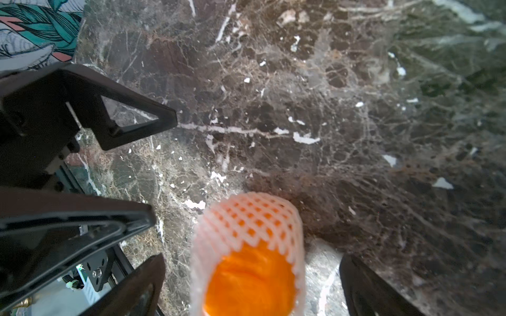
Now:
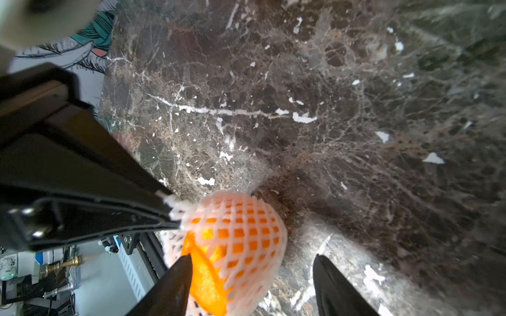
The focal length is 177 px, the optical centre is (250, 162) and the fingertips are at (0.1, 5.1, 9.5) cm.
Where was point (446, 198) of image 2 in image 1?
[458, 224]
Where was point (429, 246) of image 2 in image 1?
[444, 273]
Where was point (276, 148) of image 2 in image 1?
[275, 169]
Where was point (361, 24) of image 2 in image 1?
[361, 47]
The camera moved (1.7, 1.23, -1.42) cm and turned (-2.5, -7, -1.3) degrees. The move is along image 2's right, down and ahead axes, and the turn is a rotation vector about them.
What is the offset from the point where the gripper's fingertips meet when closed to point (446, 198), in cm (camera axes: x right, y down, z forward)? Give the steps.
Match in image 1: (458, 224)
Lens distortion: small
With the camera's turn undone = (458, 224) rotated by (2.5, 7, 1.3) degrees = (512, 231)
Shift in x = 512 - 446 = 66 px
Pixels from centre = 512 - 250 = 262 px
Depth = (focal length × move right - pixels from centre × move ahead) / shift = (177 × 1.7 - 262 × (-1.42)) / 66 = (300.9 - (-372.04)) / 66 = 672.94 / 66 = 10.2 cm
Right of the camera ≈ 11.3 cm
Down from the camera ≈ 1.9 cm
Offset = (right, down, depth) - fingertips = (11.3, 1.9, 10.2) - (0.1, 5.1, 9.5) = (11.2, -3.2, 0.7) cm
Between the fingers? no
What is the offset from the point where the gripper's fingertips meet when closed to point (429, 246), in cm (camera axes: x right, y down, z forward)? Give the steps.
Match in image 1: (444, 273)
Lens distortion: small
With the camera's turn undone = (444, 273) rotated by (2.5, 7, 1.3) degrees = (489, 284)
Shift in x = 489 - 429 = 60 px
Pixels from centre = 489 - 250 = 239 px
Depth = (focal length × move right - pixels from centre × move ahead) / shift = (177 × 1.7 - 239 × (-1.42)) / 60 = (300.9 - (-339.38)) / 60 = 640.28 / 60 = 10.7 cm
Right of the camera ≈ 10.8 cm
Down from the camera ≈ 4.7 cm
Offset = (right, down, depth) - fingertips = (10.8, 4.7, 10.7) - (0.1, 5.1, 9.5) = (10.7, -0.4, 1.2) cm
Between the fingers? no
